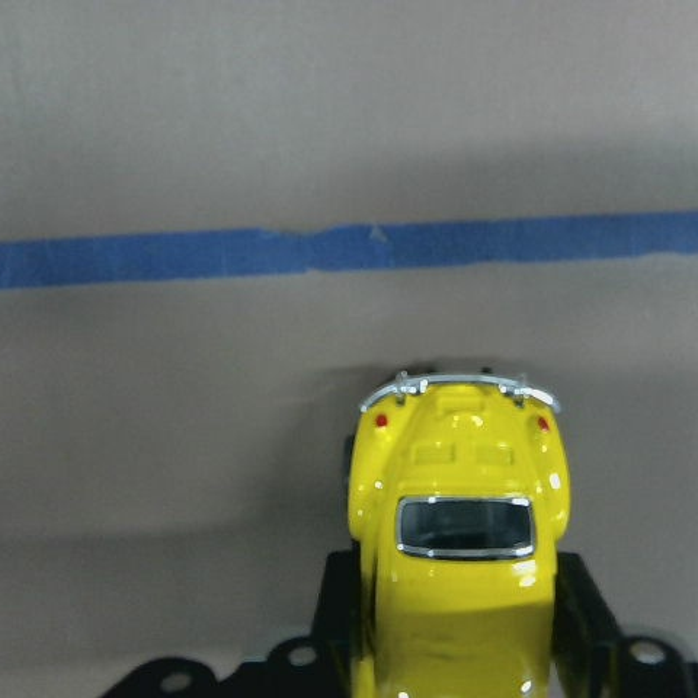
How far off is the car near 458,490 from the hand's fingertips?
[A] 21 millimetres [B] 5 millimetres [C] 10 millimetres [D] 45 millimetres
[D] 45 millimetres
